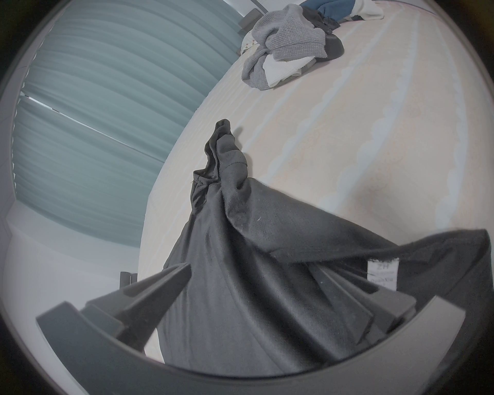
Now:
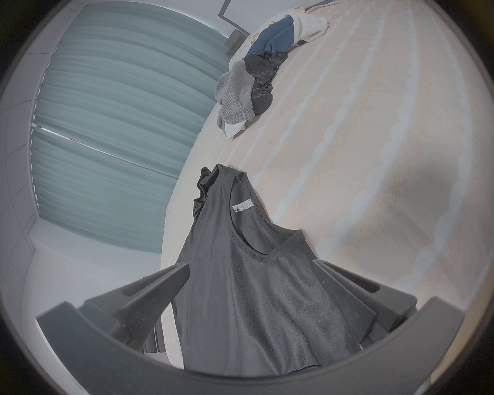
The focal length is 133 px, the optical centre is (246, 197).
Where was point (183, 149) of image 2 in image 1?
[175, 129]
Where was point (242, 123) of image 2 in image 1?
[305, 61]
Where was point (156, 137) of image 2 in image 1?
[146, 112]
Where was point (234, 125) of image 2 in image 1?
[287, 63]
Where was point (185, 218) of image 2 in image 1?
[174, 209]
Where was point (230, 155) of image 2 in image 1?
[277, 104]
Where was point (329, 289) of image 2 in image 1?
on the gripper
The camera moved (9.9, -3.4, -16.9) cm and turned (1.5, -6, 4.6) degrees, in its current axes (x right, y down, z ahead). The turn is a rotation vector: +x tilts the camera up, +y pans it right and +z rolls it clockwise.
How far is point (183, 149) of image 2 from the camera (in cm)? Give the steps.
Same point in image 1: (175, 129)
Lens distortion: too large to triangulate
Depth ≈ 138.7 cm
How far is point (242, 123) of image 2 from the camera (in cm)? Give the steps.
Same point in image 1: (305, 61)
Lens distortion: too large to triangulate
Depth ≈ 29.8 cm
